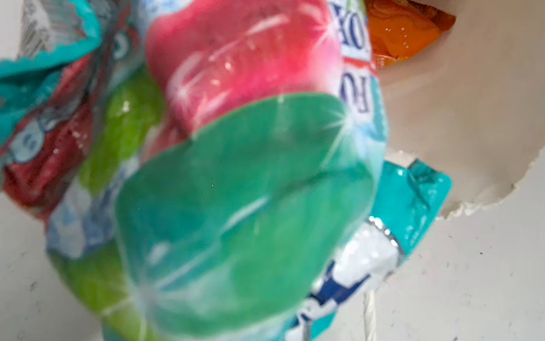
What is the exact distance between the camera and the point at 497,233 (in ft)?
0.976

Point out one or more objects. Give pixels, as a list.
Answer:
- teal packet (204,84)

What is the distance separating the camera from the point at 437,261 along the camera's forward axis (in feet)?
0.916

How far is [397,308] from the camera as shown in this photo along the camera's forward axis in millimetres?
259

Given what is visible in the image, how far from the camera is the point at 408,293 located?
265 millimetres

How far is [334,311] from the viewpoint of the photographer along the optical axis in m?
0.092

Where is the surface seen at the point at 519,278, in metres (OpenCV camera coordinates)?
(0.142, 0.055, 0.284)

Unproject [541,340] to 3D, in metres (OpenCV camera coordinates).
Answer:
(0.142, 0.081, 0.267)

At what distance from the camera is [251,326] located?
2.57 inches

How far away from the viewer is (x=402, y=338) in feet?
0.823

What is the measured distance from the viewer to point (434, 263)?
27.8 centimetres
